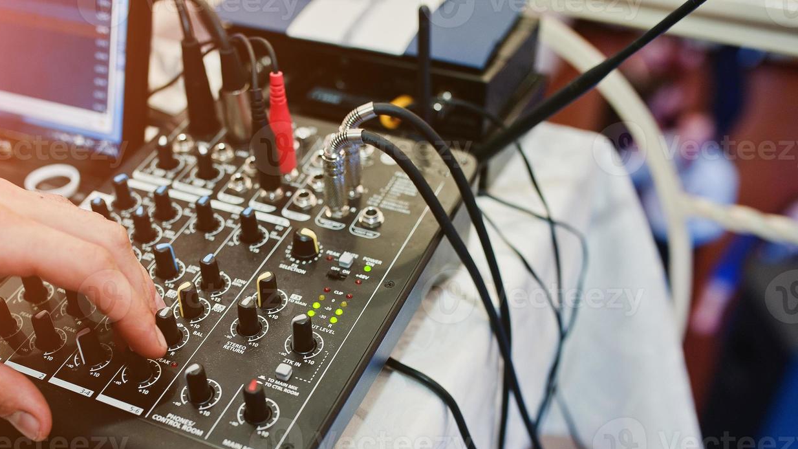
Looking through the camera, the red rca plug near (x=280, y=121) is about 41.8 cm away.
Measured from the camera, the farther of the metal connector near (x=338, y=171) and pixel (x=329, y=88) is pixel (x=329, y=88).
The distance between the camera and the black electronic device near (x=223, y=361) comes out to 36.0 cm.
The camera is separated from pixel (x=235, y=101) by 44.7 cm.
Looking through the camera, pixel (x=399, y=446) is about 38.4 cm away.
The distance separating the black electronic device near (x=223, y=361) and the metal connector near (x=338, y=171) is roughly 9.7 cm.
